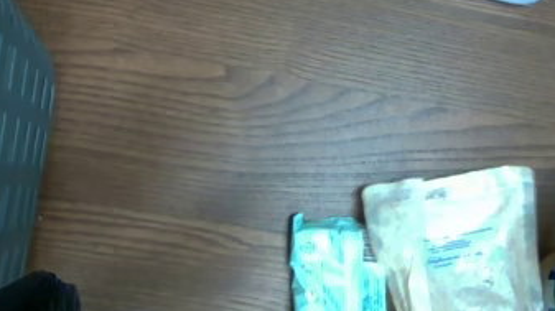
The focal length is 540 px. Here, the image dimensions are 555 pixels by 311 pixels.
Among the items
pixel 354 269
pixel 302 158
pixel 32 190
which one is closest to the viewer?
pixel 32 190

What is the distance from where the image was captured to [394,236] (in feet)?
1.314

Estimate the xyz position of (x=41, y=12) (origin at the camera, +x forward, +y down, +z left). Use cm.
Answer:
(42.4, -11.2, 18.2)

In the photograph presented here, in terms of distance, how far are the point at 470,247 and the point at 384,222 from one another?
0.240 ft

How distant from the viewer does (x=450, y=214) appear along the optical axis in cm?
41.7

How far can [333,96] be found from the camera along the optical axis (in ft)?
1.435

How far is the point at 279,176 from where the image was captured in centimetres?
42.9

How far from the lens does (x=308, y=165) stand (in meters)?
0.431

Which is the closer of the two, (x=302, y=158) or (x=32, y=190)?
(x=32, y=190)

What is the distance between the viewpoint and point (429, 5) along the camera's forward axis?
45.0 cm

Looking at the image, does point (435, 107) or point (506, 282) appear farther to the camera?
point (435, 107)

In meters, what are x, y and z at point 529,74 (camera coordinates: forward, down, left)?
(0.452, -0.071, -0.224)

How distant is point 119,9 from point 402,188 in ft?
0.867

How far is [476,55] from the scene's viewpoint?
0.450m

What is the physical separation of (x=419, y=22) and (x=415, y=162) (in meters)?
0.121

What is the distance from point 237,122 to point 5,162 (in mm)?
175

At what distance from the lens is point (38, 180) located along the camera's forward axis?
0.383 meters

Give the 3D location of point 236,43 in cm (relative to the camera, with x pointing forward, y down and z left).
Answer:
(43.4, -9.1, 3.3)

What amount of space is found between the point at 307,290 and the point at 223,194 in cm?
9.7

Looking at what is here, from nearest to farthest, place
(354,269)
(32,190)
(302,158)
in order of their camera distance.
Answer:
(32,190) → (354,269) → (302,158)

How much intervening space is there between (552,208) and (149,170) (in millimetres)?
337

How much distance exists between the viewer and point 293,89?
43.5 cm
